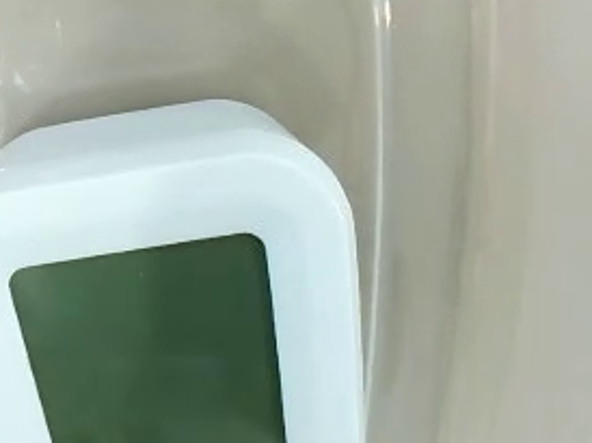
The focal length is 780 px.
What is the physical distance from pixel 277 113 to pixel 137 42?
3.2 cm

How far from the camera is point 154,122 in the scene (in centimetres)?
13.2

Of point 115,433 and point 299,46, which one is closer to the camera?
point 115,433

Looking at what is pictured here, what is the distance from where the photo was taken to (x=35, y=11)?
14.4cm

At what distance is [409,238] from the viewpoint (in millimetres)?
174

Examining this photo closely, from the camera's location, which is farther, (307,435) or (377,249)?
(377,249)

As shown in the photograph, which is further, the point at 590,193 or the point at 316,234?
the point at 590,193

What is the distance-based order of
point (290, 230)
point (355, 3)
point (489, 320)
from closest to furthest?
1. point (290, 230)
2. point (355, 3)
3. point (489, 320)

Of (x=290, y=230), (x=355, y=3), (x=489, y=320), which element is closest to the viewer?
(x=290, y=230)

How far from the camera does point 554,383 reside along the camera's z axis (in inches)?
7.27

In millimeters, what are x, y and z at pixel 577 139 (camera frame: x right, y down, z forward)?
(62, -19, 165)

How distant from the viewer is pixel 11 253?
108 mm

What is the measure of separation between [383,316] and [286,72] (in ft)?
0.197

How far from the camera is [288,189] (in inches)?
4.31

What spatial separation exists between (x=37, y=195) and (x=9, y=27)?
0.185 ft

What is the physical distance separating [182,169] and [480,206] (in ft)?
0.285

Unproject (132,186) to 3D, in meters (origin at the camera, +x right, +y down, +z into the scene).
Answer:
(-0.022, -0.005, 0.106)

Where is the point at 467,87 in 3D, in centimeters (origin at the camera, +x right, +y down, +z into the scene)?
(3.7, -2.9, 16.4)

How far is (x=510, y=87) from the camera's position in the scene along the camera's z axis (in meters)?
0.164

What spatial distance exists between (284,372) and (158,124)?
47 mm

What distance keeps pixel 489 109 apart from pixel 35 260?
102 mm

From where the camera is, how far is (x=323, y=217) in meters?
0.111

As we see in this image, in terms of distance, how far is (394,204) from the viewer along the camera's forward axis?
17.1cm
